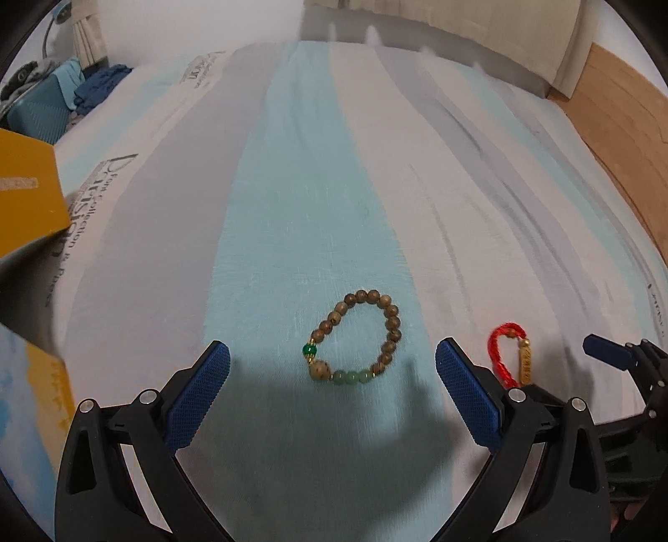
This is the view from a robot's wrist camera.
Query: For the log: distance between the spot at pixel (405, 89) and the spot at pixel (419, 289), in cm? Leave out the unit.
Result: 51.2
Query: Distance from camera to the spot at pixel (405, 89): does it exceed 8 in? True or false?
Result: True
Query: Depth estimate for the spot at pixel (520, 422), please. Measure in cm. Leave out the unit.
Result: 4.9
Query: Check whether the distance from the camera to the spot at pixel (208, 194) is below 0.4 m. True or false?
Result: True
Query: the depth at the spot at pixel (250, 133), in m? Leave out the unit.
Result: 0.289
